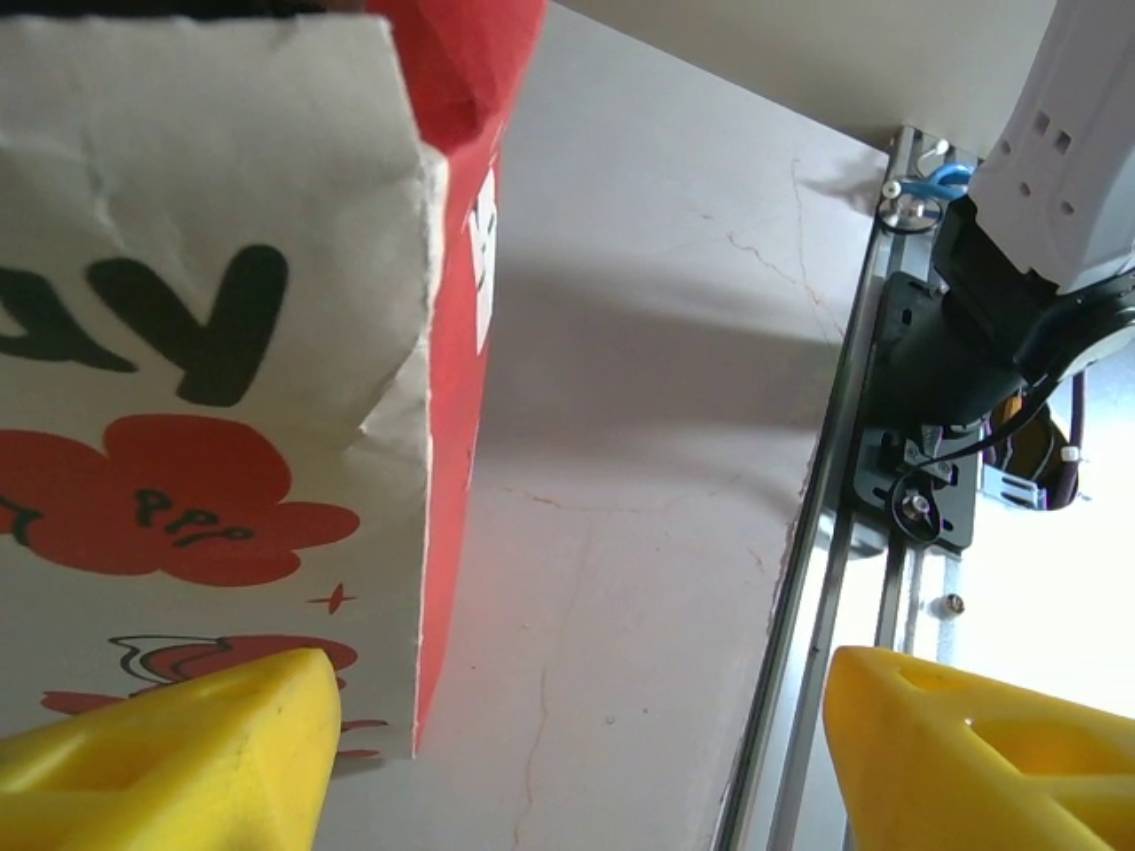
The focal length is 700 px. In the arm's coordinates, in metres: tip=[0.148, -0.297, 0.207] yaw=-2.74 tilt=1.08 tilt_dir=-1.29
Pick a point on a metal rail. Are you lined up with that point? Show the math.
Metal rail: pixel (807, 587)
Going straight down, the gripper lands at: (462, 830)
Offset right in the image ≈ 0.157 m
Offset up in the image ≈ 0.104 m
Image right, in the arm's axes = (cos(yaw), sin(yaw)) = (cos(-2.74), sin(-2.74)) = (-0.920, -0.391)
Image up, in the arm's axes = (-sin(yaw), cos(yaw)) = (0.391, -0.920)
Move = offset right × image right + offset up × image up = 0.157 × (-0.920, -0.391) + 0.104 × (0.391, -0.920) = (-0.104, -0.157) m
New position = tip + move = (0.148, -0.297) + (-0.104, -0.157) = (0.044, -0.454) m
Distance to move = √((-0.104)² + (-0.157)²) = 0.188 m
Lined up (within 0.02 m)? 0.188 ≥ 0.02, so no
